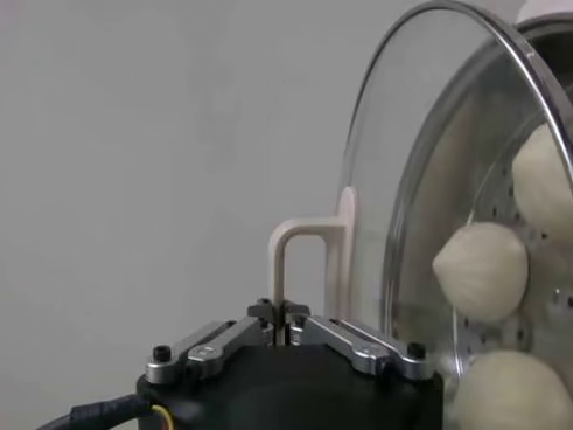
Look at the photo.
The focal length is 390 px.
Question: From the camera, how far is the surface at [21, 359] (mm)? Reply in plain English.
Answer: From the lens, the surface at [21, 359] is about 571 millimetres away.

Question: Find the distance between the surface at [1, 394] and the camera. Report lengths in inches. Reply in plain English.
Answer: The camera is separated from the surface at [1, 394] by 22.4 inches.

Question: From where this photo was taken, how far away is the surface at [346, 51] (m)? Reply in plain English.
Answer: From the lens, the surface at [346, 51] is about 0.583 metres away.

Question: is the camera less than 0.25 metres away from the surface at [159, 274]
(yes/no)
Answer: no

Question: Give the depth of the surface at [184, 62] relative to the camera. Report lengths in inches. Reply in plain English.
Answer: The distance from the camera to the surface at [184, 62] is 22.5 inches.

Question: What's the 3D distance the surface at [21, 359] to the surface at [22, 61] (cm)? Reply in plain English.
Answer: The Euclidean distance from the surface at [21, 359] to the surface at [22, 61] measures 46.6 centimetres.

